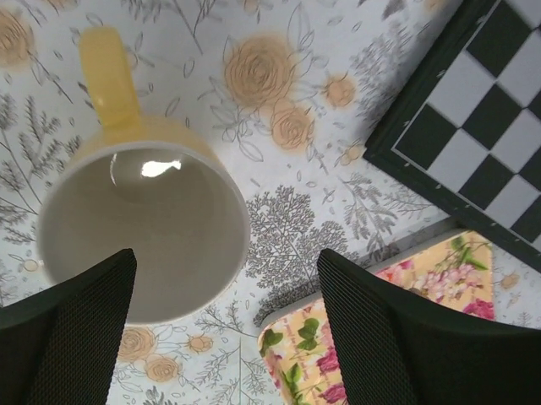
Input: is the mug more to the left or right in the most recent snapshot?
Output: left
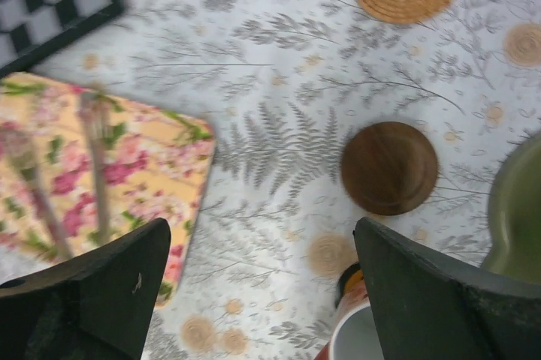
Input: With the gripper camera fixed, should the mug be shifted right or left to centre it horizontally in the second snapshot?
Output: left
